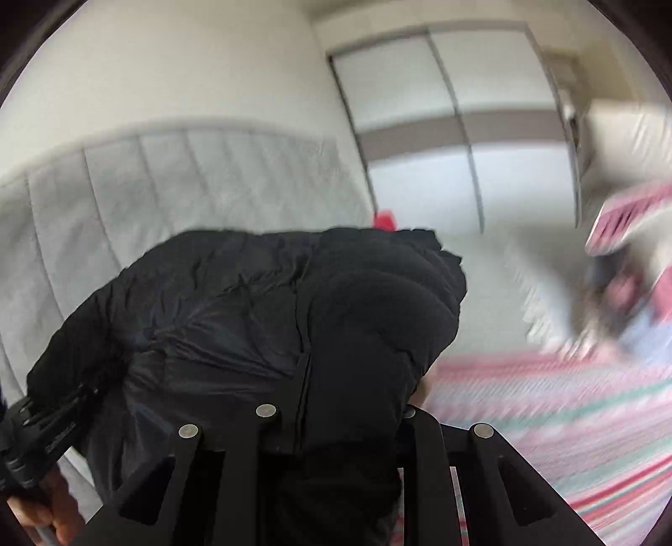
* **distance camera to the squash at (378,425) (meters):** can't see any squash
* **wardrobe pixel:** (458,126)
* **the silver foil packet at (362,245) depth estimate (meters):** not found
